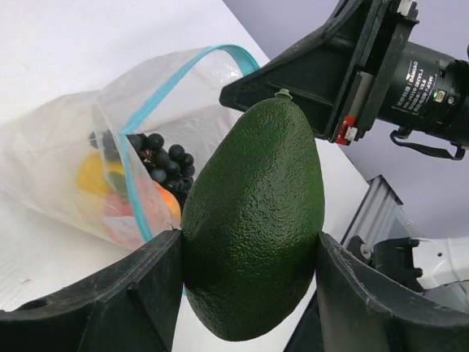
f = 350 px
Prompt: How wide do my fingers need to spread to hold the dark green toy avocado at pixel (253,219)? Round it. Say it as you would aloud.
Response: Six centimetres

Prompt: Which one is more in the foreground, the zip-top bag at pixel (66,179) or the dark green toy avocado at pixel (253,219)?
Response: The dark green toy avocado

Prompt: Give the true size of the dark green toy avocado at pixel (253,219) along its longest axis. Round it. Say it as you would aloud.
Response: Nine centimetres

